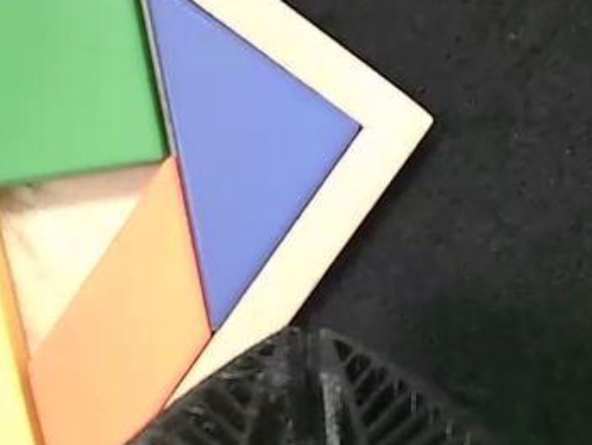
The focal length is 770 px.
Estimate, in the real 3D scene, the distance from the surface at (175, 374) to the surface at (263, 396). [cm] 4.5 cm
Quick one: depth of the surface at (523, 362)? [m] 0.153 m
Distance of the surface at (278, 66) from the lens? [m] 0.149 m
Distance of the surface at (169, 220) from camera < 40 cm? yes
